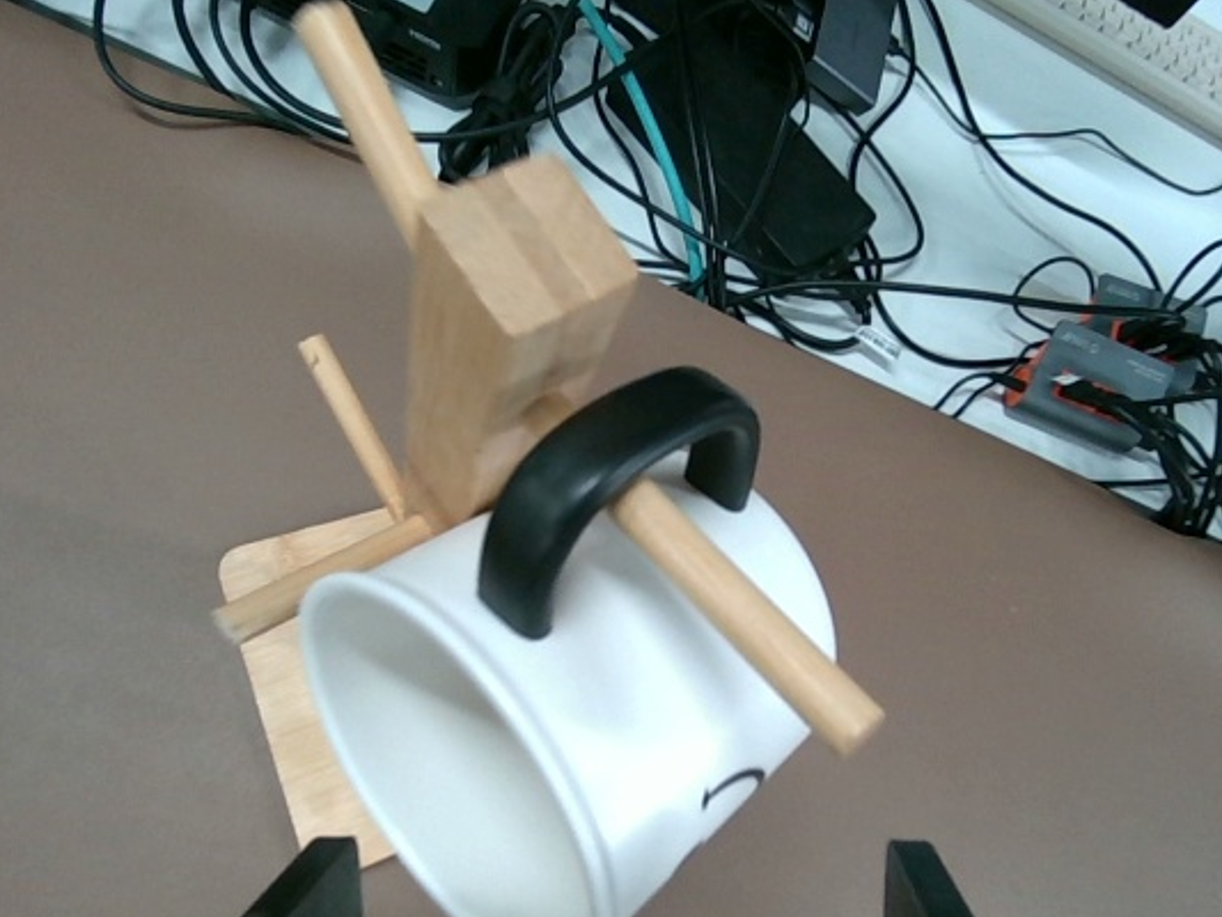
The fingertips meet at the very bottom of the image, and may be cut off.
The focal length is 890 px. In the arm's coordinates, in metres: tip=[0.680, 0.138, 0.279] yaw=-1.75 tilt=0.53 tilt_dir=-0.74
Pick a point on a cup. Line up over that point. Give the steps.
Cup: pixel (521, 808)
Going straight down, the gripper lands at: (623, 888)
Error right in the picture ≈ -0.012 m
Error up in the picture ≈ 0.018 m
Picture right, in the arm's axes = (cos(yaw), sin(yaw)) = (cos(-1.75), sin(-1.75)) = (-0.178, -0.984)
Picture up, in the arm's axes = (-sin(yaw), cos(yaw)) = (0.984, -0.178)
Move = error right × picture right + error up × picture up = -0.012 × (-0.178, -0.984) + 0.018 × (0.984, -0.178) = (0.020, 0.009) m
Goal = tip + move = (0.680, 0.138) + (0.020, 0.009) = (0.700, 0.147) m
Length of the move = √(0.020² + 0.009²) = 0.022 m
Lined up before the move (within 0.02 m)? 0.022 ≥ 0.02, so no
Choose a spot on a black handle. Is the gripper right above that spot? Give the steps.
Black handle: pixel (633, 427)
Going straight down, the gripper lands at: (623, 888)
Error right in the picture ≈ -0.009 m
Error up in the picture ≈ 0.072 m
Picture right, in the arm's axes = (cos(yaw), sin(yaw)) = (cos(-1.75), sin(-1.75)) = (-0.178, -0.984)
Picture up, in the arm's axes = (-sin(yaw), cos(yaw)) = (0.984, -0.178)
Move = error right × picture right + error up × picture up = -0.009 × (-0.178, -0.984) + 0.072 × (0.984, -0.178) = (0.072, -0.004) m
Goal = tip + move = (0.680, 0.138) + (0.072, -0.004) = (0.752, 0.134) m
Length of the move = √(0.072² + (-0.004)²) = 0.072 m
Lined up (within 0.02 m)? 0.072 ≥ 0.02, so no
